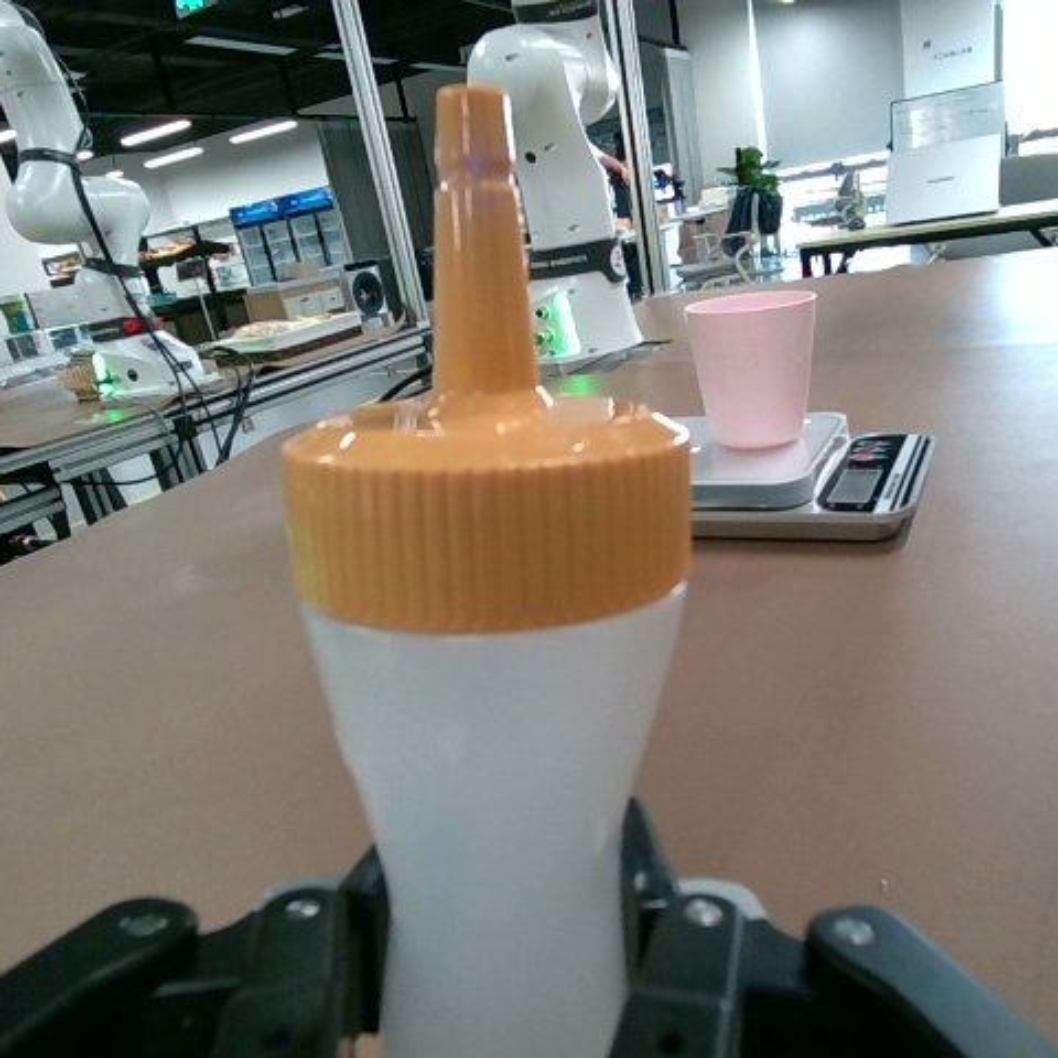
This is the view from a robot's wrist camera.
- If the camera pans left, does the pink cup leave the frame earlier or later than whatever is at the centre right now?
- Earlier.
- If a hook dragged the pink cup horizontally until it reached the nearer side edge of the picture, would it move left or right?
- Right.
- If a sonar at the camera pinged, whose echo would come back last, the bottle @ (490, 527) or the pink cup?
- The pink cup.
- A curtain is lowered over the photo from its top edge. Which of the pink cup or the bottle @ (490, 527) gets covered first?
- The pink cup.
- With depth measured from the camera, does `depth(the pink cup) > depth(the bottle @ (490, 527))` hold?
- Yes.
